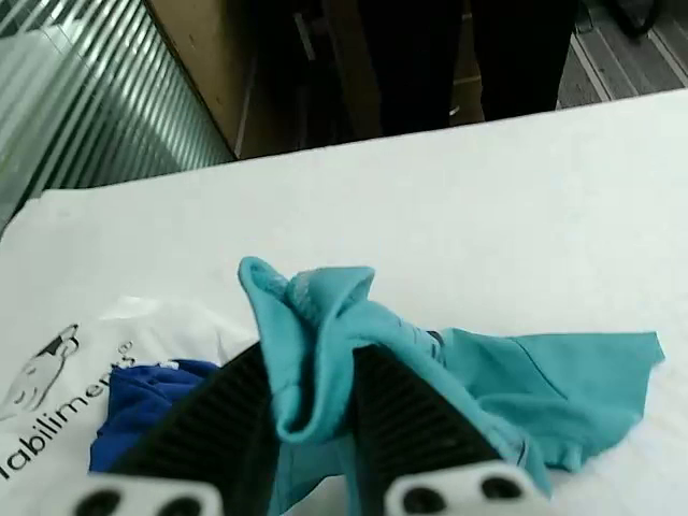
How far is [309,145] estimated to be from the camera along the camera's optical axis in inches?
74.56

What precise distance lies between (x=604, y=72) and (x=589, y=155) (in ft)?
5.157

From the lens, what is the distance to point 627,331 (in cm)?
39.6

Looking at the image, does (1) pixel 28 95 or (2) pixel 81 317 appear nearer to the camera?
(2) pixel 81 317

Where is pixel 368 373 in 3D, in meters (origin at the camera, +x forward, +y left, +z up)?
(0.113, -0.006, -0.027)

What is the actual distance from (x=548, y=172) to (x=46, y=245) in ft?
1.951

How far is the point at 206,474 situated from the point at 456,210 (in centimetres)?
44.7

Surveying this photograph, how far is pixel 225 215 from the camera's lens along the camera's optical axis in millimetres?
560

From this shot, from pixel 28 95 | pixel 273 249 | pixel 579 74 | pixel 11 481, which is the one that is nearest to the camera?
pixel 11 481

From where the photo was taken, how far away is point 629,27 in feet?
6.265

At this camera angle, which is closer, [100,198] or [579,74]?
[100,198]

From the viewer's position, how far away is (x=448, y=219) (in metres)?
0.490

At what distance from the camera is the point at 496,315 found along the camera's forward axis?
1.378ft

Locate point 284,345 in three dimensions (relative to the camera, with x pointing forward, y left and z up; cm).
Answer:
(11.5, 1.4, -2.1)

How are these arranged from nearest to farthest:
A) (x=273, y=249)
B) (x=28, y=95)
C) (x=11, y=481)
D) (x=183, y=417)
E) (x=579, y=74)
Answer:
(x=183, y=417) → (x=11, y=481) → (x=273, y=249) → (x=28, y=95) → (x=579, y=74)

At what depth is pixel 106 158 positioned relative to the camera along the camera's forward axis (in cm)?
95.7

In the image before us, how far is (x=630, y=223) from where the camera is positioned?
455 mm

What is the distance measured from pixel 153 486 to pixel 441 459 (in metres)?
0.046

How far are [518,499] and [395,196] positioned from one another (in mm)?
466

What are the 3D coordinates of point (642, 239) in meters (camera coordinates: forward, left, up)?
(0.443, -0.272, 0.017)

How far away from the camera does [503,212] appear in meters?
0.488

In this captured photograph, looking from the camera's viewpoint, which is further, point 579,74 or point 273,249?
point 579,74

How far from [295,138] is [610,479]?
1766mm
